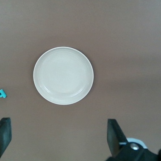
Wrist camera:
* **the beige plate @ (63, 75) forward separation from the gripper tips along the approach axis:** 39cm
